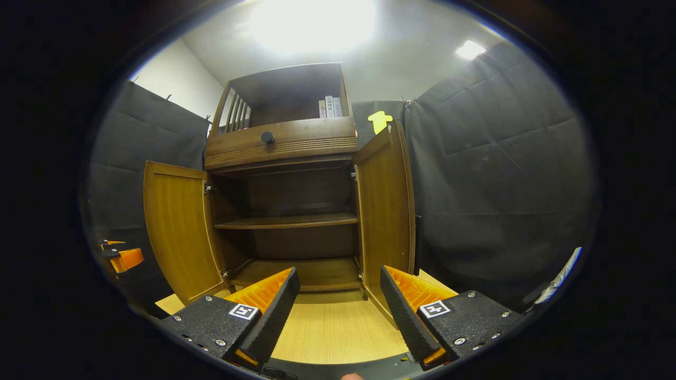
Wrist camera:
The camera sees point (353,180) at a depth of twenty inches.
In this photo, of point (416,180) and point (248,248), the more distant one is point (416,180).
Between point (384,279) and point (438,96), the one that lies farther from the camera is point (438,96).
The estimated depth of point (263,133) from the camera is sixteen inches.
From the lens, point (426,77) is about thirty-nine inches away.
distance from point (438,96) to point (353,180) is roughly thirty-four inches
The real-world distance between point (426,77) and point (263,133) is approximately sixty inches.
